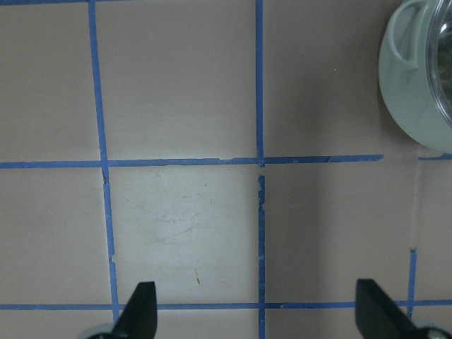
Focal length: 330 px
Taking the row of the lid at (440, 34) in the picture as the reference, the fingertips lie below it.
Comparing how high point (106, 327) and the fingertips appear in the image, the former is lower.
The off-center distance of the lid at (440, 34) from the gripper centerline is 8.3 inches to the right.
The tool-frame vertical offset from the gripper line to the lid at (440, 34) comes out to 7.1 inches up.
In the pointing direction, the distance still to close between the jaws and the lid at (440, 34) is 8.3 inches.
